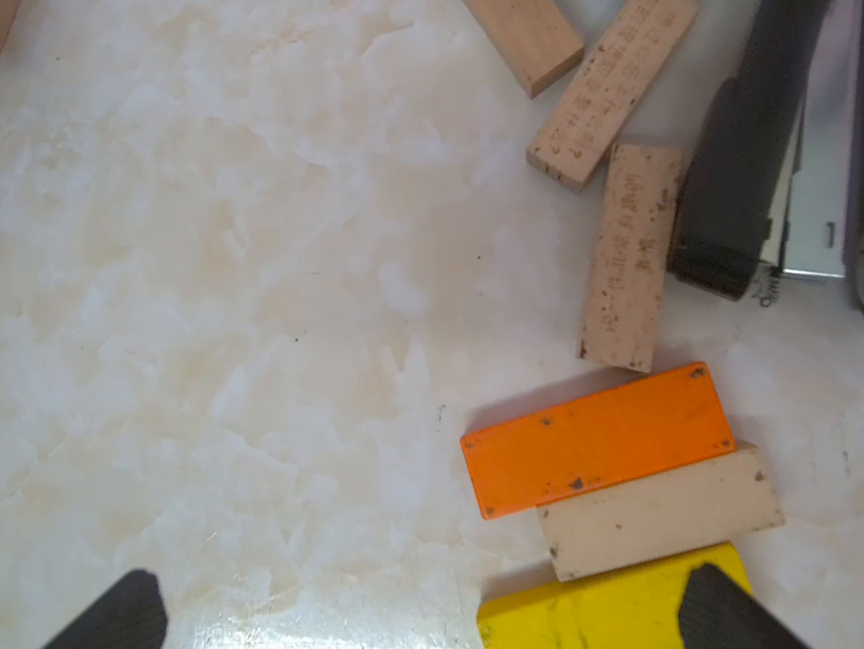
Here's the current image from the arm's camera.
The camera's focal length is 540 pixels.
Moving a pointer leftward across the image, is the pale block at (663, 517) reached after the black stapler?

Yes.

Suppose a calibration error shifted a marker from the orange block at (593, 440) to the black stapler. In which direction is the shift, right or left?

Right.

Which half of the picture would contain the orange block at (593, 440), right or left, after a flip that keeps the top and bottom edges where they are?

Left.

